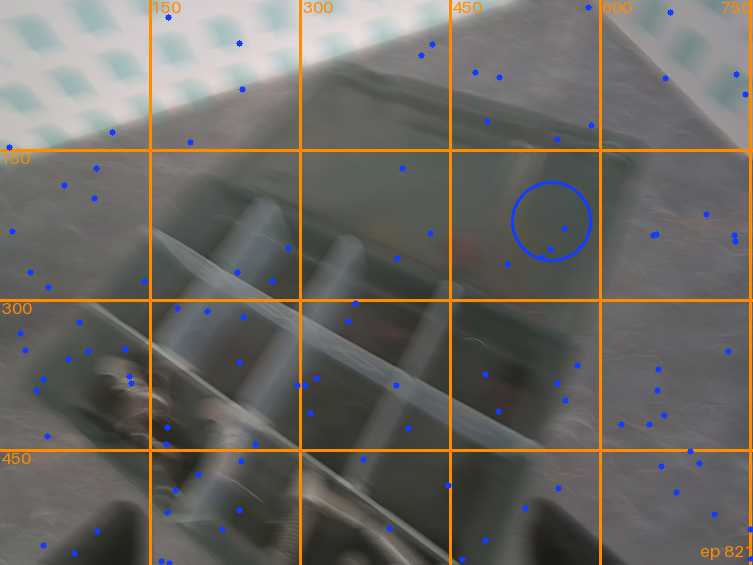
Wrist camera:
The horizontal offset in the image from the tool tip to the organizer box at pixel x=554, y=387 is 125 millimetres right.
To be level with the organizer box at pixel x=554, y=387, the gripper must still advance 117 millimetres.
